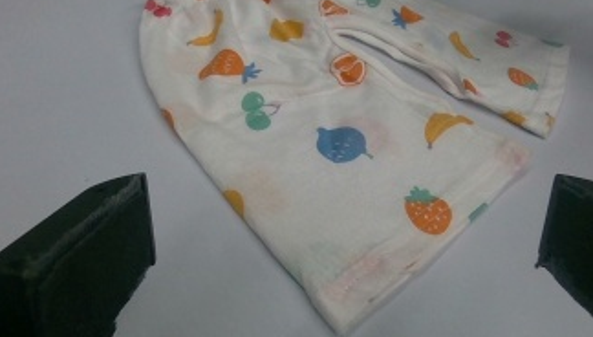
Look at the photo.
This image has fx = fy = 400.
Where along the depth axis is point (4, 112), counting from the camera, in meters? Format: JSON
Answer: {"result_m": 0.213}
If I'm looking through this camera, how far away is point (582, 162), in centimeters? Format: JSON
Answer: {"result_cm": 24.4}
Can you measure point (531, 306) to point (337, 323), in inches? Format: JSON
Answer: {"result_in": 3.5}
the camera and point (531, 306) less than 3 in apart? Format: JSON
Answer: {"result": false}
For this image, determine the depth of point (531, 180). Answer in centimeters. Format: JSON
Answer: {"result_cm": 22.6}
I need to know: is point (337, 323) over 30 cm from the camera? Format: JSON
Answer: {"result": false}
